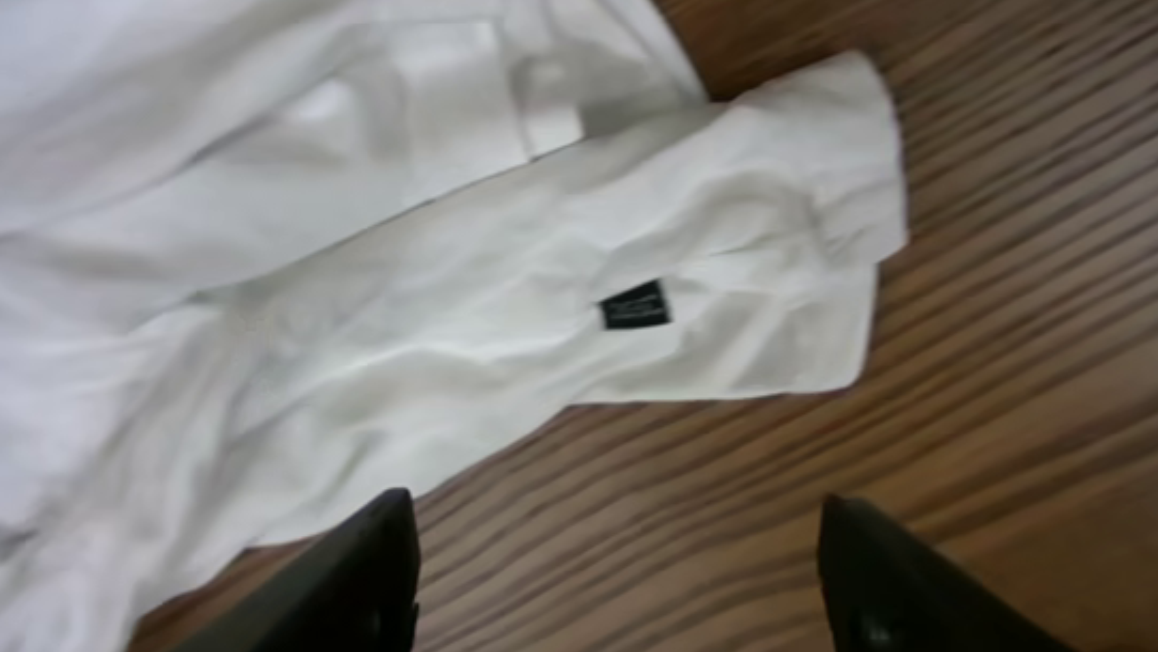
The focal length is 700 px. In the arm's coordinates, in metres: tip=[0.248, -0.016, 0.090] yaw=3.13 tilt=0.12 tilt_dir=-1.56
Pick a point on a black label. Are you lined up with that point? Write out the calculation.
Black label: at (633, 311)
Where the gripper would land: (636, 315)
Offset right in the picture: about -0.001 m
Offset up in the picture: about 0.001 m
Picture right, in the arm's axes = (cos(yaw), sin(yaw)) = (cos(3.13), sin(3.13)) = (-1.000, 0.012)
Picture up, in the arm's axes = (-sin(yaw), cos(yaw)) = (-0.012, -1.000)
Move = offset right * picture right + offset up * picture up = -0.001 * (-1.000, 0.012) + 0.001 * (-0.012, -1.000) = (0.001, -0.001) m
New position = tip + move = (0.248, -0.016) + (0.001, -0.001) = (0.249, -0.017) m
Distance to move = sqrt(0.001^2 + (-0.001)^2) = 0.001 m
Lined up (within 0.02 m)? 0.001 < 0.02, so yes
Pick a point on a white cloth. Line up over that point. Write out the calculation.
White cloth: at (291, 261)
Where the gripper would land: (636, 315)
Offset right in the picture: about -0.086 m
Offset up in the picture: about 0.011 m
Picture right, in the arm's axes = (cos(yaw), sin(yaw)) = (cos(3.13), sin(3.13)) = (-1.000, 0.012)
Picture up, in the arm's axes = (-sin(yaw), cos(yaw)) = (-0.012, -1.000)
Move = offset right * picture right + offset up * picture up = -0.086 * (-1.000, 0.012) + 0.011 * (-0.012, -1.000) = (0.086, -0.012) m
New position = tip + move = (0.248, -0.016) + (0.086, -0.012) = (0.334, -0.028) m
Distance to move = sqrt(0.086^2 + (-0.012)^2) = 0.087 m
Lined up to begin with (within 0.02 m)? 0.087 >= 0.02, so no
